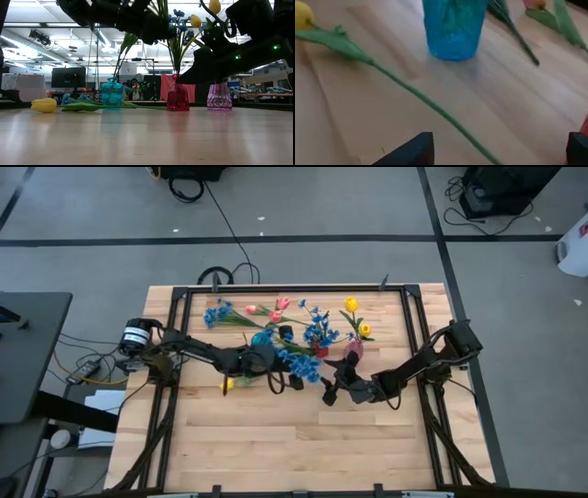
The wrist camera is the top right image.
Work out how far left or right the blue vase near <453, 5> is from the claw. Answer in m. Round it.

0.03 m to the left.

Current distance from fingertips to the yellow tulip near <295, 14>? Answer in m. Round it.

0.30 m.

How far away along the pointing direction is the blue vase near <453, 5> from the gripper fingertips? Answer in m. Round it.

0.19 m.

